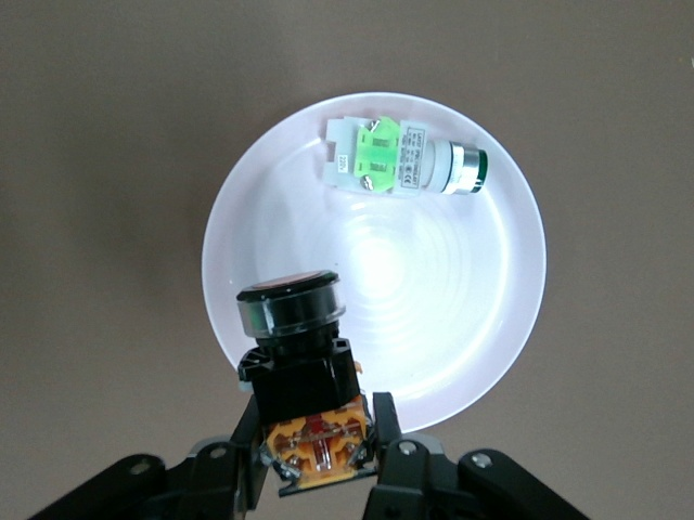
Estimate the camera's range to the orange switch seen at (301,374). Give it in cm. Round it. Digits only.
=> 13
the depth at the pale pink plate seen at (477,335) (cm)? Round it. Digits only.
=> 25
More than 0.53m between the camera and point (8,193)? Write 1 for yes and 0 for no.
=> 0
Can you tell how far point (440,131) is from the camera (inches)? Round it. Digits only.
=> 9
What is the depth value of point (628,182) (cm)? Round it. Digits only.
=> 25
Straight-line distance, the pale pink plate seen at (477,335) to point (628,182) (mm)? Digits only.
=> 130
